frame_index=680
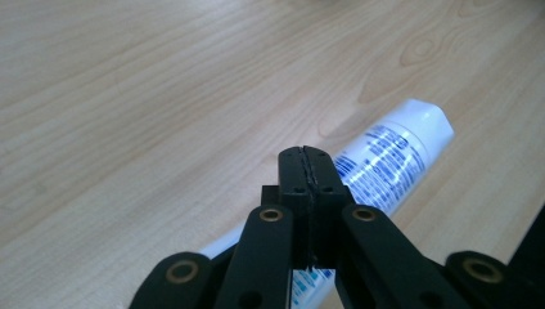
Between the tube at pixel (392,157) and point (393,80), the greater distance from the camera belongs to point (393,80).
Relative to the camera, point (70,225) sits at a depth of 14.1 cm.
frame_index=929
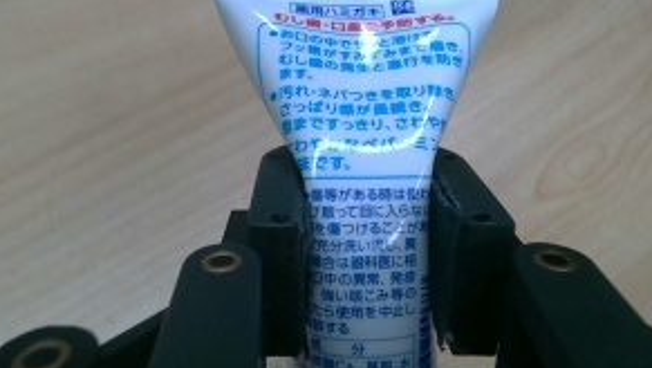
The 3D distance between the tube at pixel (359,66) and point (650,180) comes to 20.0 cm.
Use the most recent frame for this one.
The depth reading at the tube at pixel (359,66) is 9.1 cm.
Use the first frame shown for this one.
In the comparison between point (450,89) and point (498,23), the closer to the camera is point (450,89).
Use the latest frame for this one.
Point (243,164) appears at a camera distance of 20.9 cm.
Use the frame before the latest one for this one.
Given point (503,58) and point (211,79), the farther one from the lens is point (503,58).
